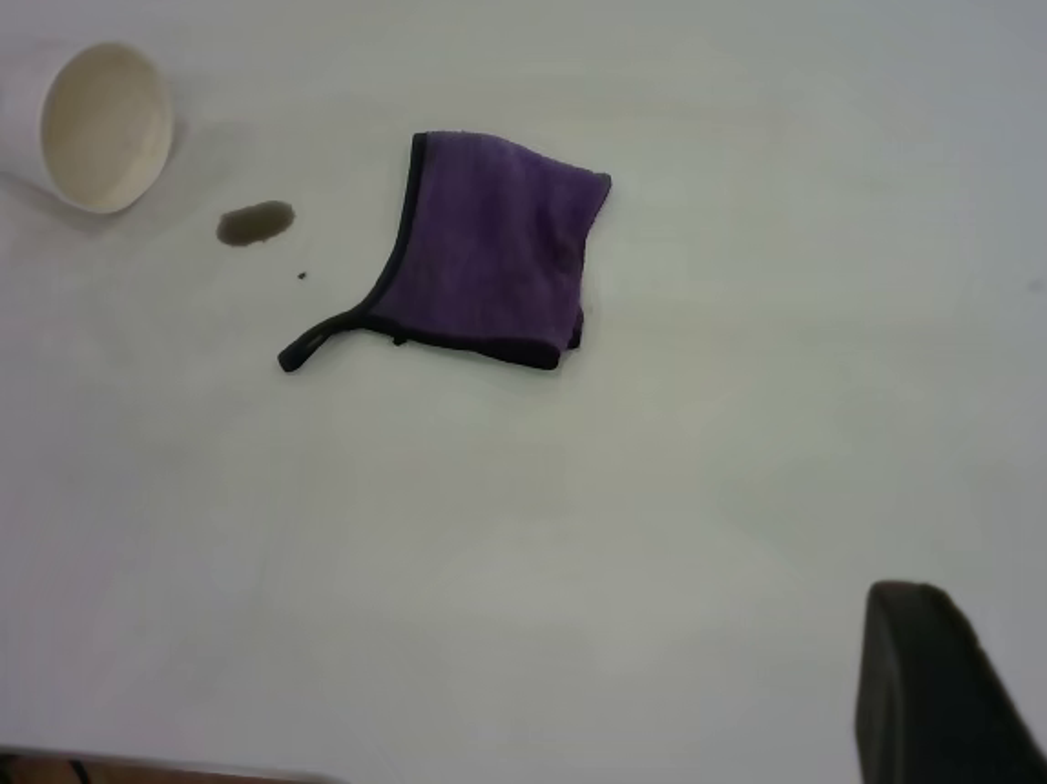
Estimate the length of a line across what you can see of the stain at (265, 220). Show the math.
Real size ≈ 4.3 cm
Edges: (216, 234), (295, 213)
Size in pixels = √((295 - 216)² + (234 - 213)²) = 82 px
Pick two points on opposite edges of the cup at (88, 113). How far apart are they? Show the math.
Real size ≈ 8.5 cm
Edges: (88, 46), (88, 212)
Size in pixels = 212 - 46 = 166 px
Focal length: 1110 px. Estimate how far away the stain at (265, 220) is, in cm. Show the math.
Distance from the camera = focal length · real size / size in pixels = 1110 · 4.3 / 82 = 58.2 cm
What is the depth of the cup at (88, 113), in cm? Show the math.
Distance from the camera = focal length · real size / size in pixels = 1110 · 8.5 / 166 = 56.8 cm
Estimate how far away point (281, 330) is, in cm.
55.9
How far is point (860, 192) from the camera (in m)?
0.586
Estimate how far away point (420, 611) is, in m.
0.482
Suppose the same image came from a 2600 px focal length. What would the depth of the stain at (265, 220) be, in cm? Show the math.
Distance from the camera = focal length · real size / size in pixels = 2600 · 4.3 / 82 = 136.3 cm
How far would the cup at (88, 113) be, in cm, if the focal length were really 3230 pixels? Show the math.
Distance from the camera = focal length · real size / size in pixels = 3230 · 8.5 / 166 = 165.4 cm
